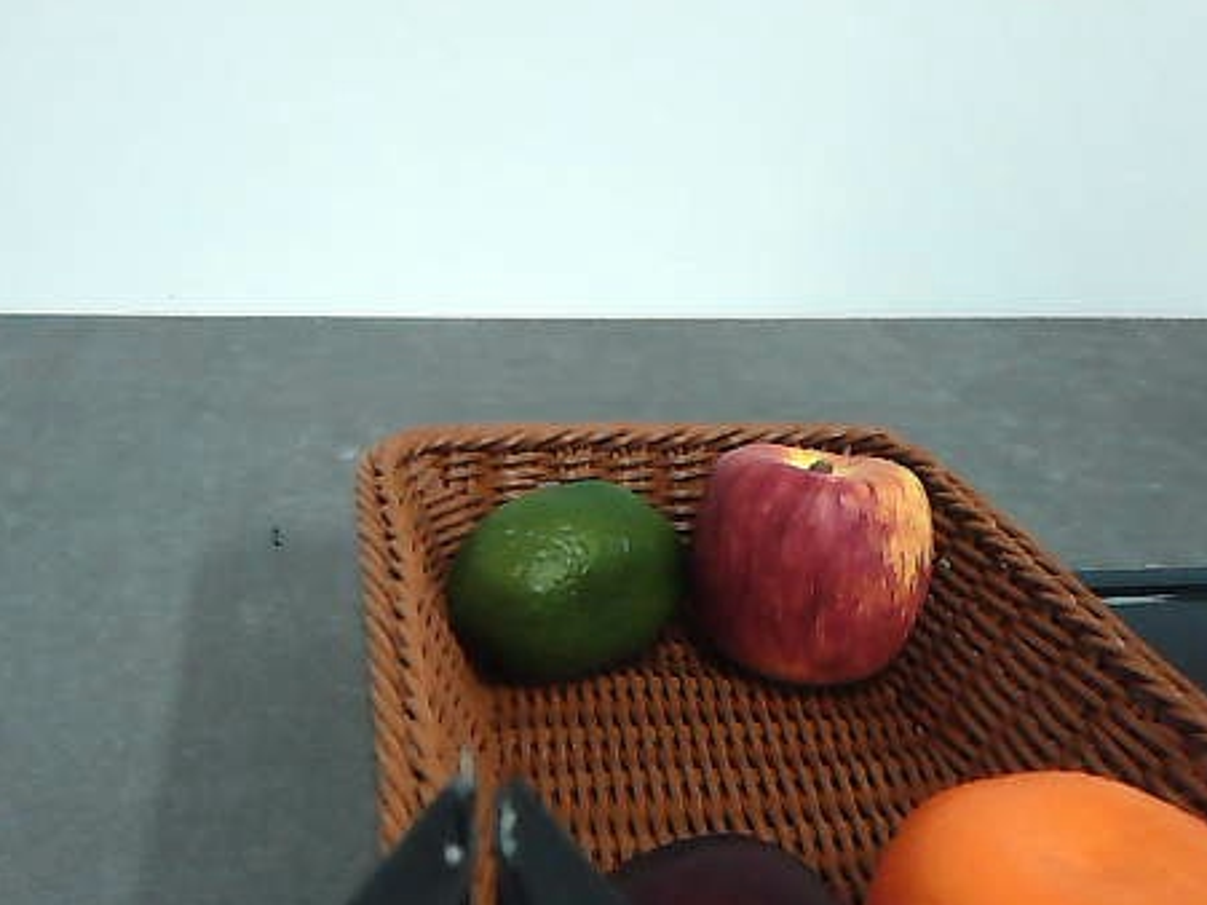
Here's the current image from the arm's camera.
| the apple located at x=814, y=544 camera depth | 0.344 metres |
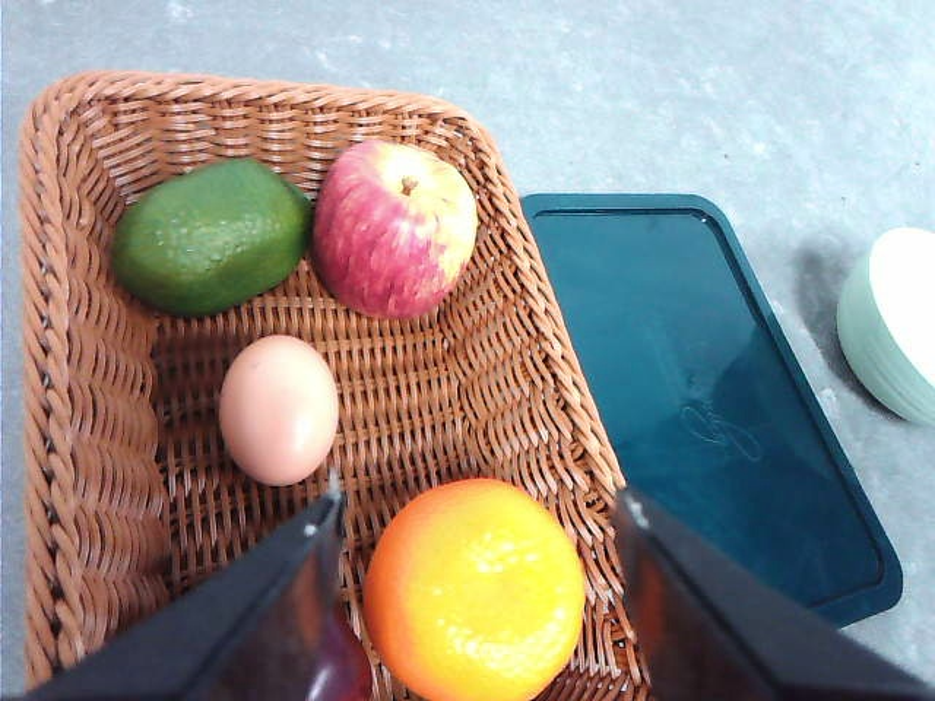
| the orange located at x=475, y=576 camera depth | 0.220 metres |
